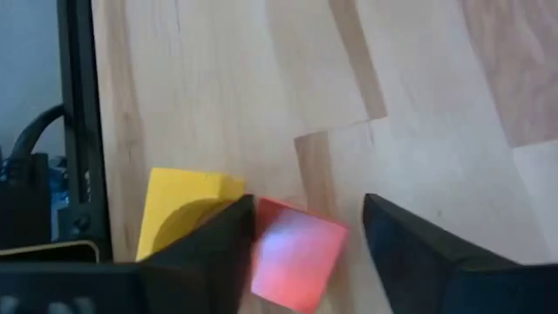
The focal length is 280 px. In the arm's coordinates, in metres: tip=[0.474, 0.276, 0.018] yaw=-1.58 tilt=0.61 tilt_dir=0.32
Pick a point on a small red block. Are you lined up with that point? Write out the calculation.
Small red block: pixel (296, 253)
Where the gripper would land if it went straight down: (314, 209)
Error right in the image ≈ -0.004 m
Error up in the image ≈ -0.017 m
Image right, in the arm's axes = (cos(yaw), sin(yaw)) = (cos(-1.58), sin(-1.58)) = (-0.009, -1.000)
Image up, in the arm's axes = (-sin(yaw), cos(yaw)) = (1.000, -0.009)
Move = error right × image right + error up × image up = -0.004 × (-0.009, -1.000) + (-0.017) × (1.000, -0.009) = (-0.017, 0.004) m
New position = tip + move = (0.474, 0.276) + (-0.017, 0.004) = (0.457, 0.280) m
Distance to move = √((-0.017)² + 0.004²) = 0.017 m
Lined up (within 0.02 m)? 0.017 < 0.02, so yes
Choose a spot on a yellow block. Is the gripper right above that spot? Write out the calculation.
Yellow block: pixel (188, 209)
Where the gripper would land if it went straight down: (314, 209)
Error right in the image ≈ -0.044 m
Error up in the image ≈ -0.001 m
Image right, in the arm's axes = (cos(yaw), sin(yaw)) = (cos(-1.58), sin(-1.58)) = (-0.009, -1.000)
Image up, in the arm's axes = (-sin(yaw), cos(yaw)) = (1.000, -0.009)
Move = error right × image right + error up × image up = -0.044 × (-0.009, -1.000) + (-0.001) × (1.000, -0.009) = (-0.001, 0.044) m
New position = tip + move = (0.474, 0.276) + (-0.001, 0.044) = (0.473, 0.320) m
Distance to move = √((-0.001)² + 0.044²) = 0.044 m
Lined up (within 0.02 m)? 0.044 ≥ 0.02, so no
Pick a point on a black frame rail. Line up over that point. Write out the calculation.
Black frame rail: pixel (78, 131)
Where the gripper would land if it went straight down: (314, 209)
Error right in the image ≈ -0.124 m
Error up in the image ≈ 0.041 m
Image right, in the arm's axes = (cos(yaw), sin(yaw)) = (cos(-1.58), sin(-1.58)) = (-0.009, -1.000)
Image up, in the arm's axes = (-sin(yaw), cos(yaw)) = (1.000, -0.009)
Move = error right × image right + error up × image up = -0.124 × (-0.009, -1.000) + 0.041 × (1.000, -0.009) = (0.042, 0.124) m
New position = tip + move = (0.474, 0.276) + (0.042, 0.124) = (0.516, 0.400) m
Distance to move = √(0.042² + 0.124²) = 0.131 m
Lined up already (within 0.02 m)? 0.131 ≥ 0.02, so no
